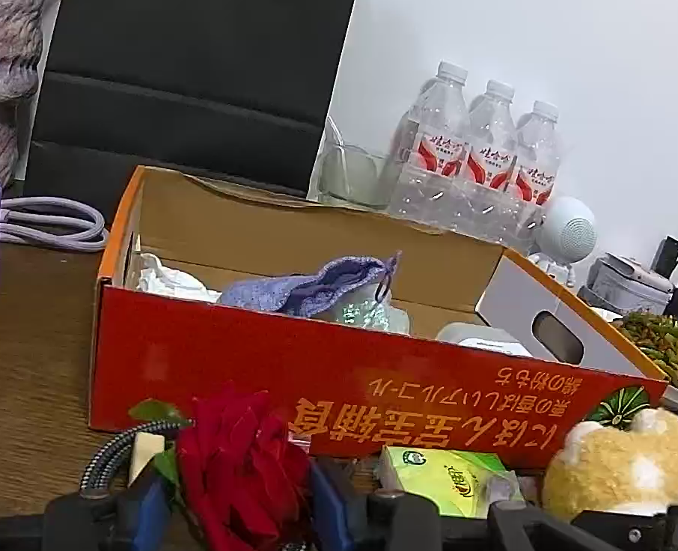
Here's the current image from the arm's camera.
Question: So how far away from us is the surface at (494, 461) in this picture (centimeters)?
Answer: Around 25.8 cm.

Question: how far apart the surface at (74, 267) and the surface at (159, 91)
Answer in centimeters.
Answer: Around 18.0 cm.

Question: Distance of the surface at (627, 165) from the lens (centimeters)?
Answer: Around 70.1 cm.

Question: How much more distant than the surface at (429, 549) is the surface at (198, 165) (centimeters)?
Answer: Around 40.1 cm.

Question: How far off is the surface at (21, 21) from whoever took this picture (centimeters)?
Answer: Around 41.6 cm.

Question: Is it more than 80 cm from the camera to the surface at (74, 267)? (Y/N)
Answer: N.

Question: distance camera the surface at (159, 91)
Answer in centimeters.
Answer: Around 45.2 cm.

